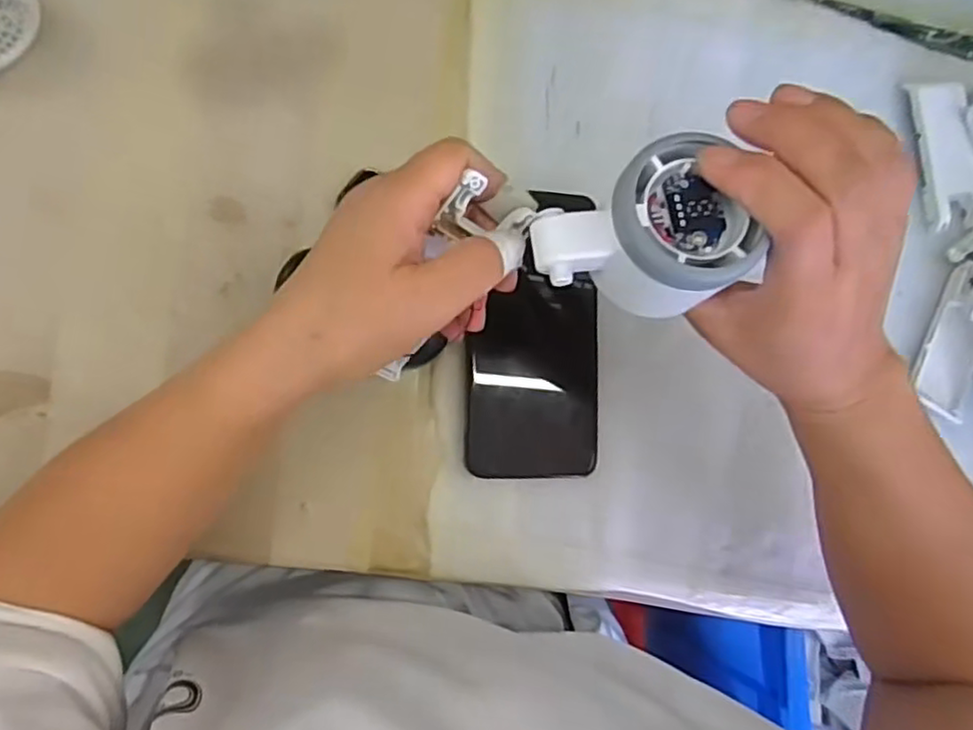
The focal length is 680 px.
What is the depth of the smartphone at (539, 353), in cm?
39.1
